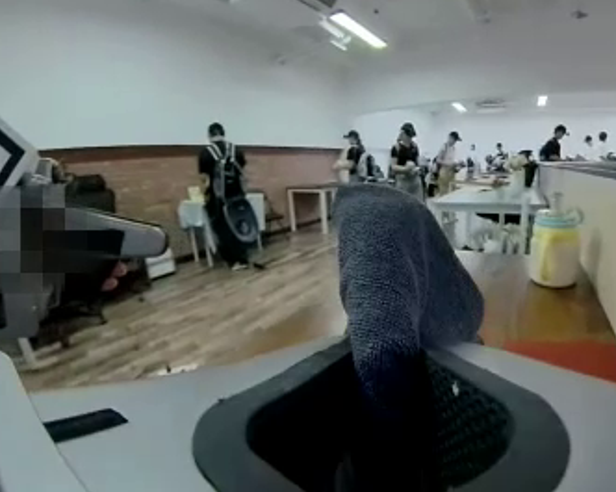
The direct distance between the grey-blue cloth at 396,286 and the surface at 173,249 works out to 3.68 metres.
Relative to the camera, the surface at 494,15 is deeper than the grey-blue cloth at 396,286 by 2.59 metres.
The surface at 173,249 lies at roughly 3.39 metres from the camera.
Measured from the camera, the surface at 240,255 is 3.23 metres away.
